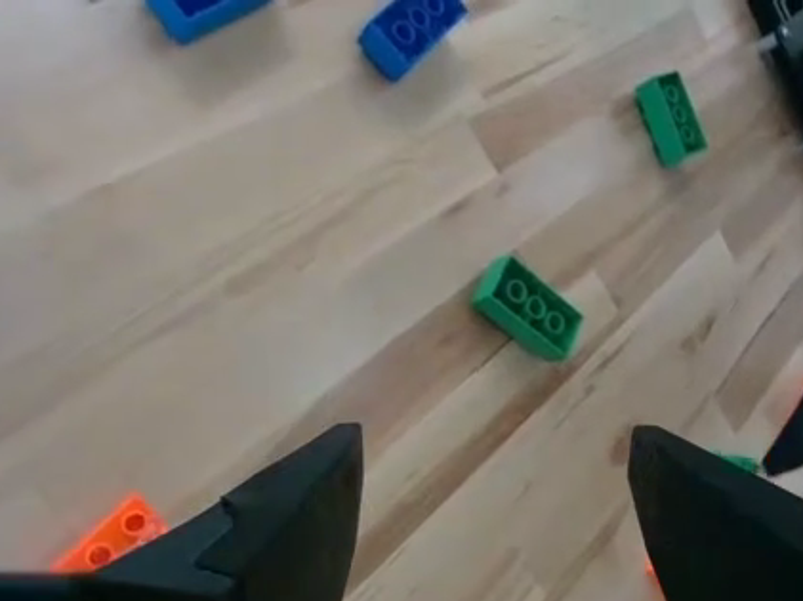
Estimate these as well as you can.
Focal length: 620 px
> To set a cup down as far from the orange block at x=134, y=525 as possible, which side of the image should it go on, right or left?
right
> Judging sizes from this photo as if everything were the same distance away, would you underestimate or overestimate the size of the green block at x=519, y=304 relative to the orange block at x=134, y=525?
underestimate
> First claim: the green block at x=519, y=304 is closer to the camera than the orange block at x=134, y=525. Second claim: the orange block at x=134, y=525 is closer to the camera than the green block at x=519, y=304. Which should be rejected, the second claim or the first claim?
the first claim
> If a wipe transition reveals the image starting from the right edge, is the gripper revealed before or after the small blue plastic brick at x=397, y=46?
before
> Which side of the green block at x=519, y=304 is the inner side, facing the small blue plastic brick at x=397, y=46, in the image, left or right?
left
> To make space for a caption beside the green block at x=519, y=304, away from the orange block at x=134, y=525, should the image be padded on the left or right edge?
right
